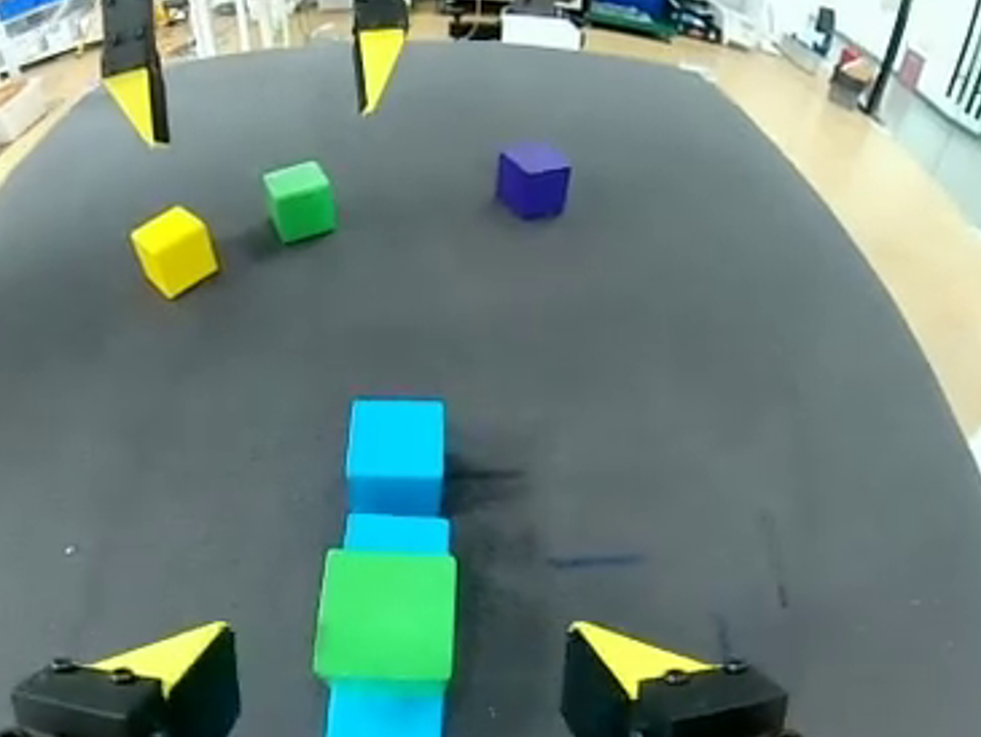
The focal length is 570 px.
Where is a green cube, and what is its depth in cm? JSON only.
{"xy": [388, 603], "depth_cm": 12.0}
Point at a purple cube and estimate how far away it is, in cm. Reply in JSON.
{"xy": [530, 168], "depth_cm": 27.7}
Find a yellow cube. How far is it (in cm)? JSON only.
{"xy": [173, 246], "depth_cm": 24.6}
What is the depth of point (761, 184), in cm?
34.2
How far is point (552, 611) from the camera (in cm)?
17.8
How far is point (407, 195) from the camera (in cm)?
31.0
